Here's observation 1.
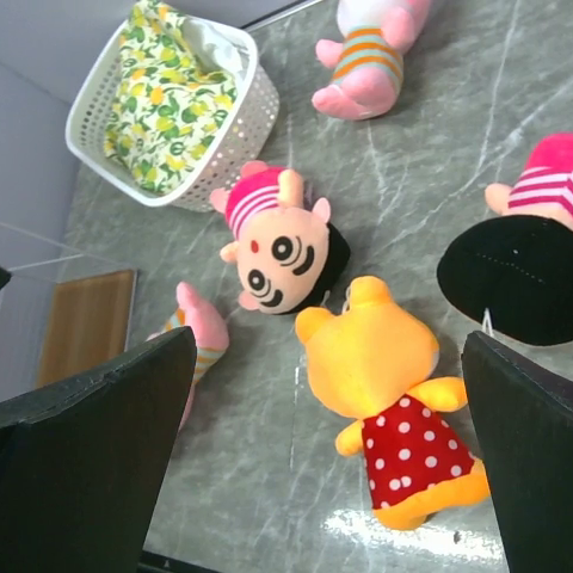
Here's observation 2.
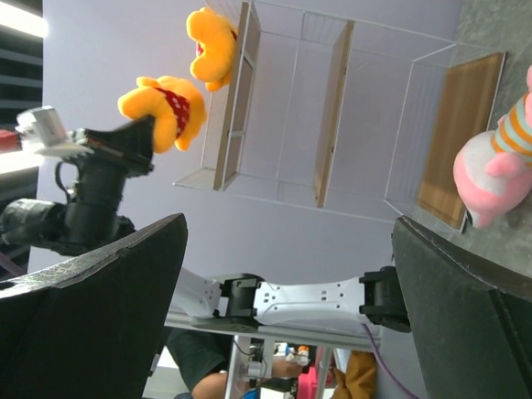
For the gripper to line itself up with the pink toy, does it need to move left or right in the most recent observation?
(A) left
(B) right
(B)
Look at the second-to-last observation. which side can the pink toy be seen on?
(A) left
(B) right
(B)
